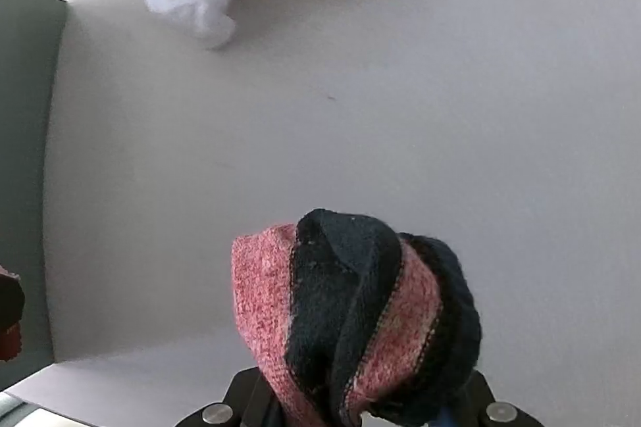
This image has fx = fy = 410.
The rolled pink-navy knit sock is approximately 47 mm in width.
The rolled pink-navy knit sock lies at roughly 77 mm from the camera.
